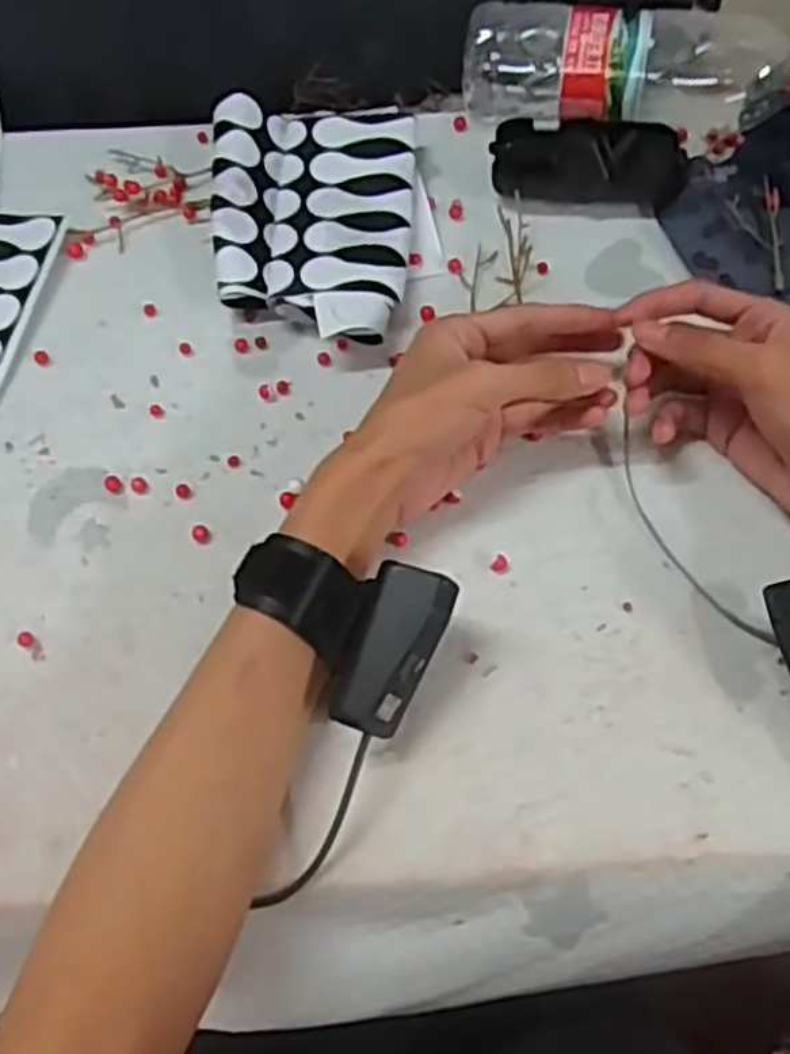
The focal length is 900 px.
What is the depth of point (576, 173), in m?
0.531
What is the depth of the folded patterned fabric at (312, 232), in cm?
52.7
